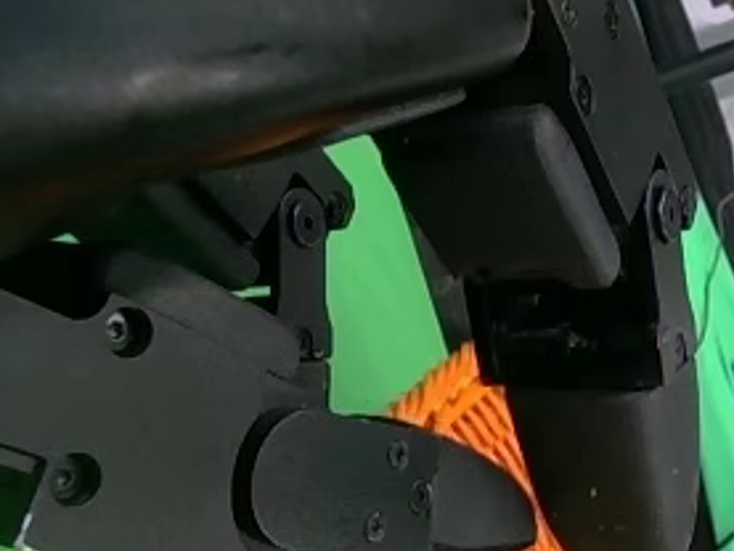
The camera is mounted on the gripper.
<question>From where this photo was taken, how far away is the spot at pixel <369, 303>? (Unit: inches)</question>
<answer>I'd estimate 18.5 inches.</answer>
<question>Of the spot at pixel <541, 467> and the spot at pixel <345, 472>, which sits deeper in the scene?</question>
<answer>the spot at pixel <541, 467></answer>
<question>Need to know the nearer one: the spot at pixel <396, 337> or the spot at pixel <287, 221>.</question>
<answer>Closer: the spot at pixel <287, 221></answer>
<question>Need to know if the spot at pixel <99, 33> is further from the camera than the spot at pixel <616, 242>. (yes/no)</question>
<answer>no</answer>
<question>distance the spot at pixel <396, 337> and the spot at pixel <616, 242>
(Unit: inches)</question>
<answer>I get 13.9 inches.</answer>
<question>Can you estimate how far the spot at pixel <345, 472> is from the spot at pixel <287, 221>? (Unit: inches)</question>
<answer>approx 1.4 inches</answer>
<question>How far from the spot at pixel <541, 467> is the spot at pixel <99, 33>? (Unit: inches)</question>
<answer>Roughly 4.1 inches.</answer>
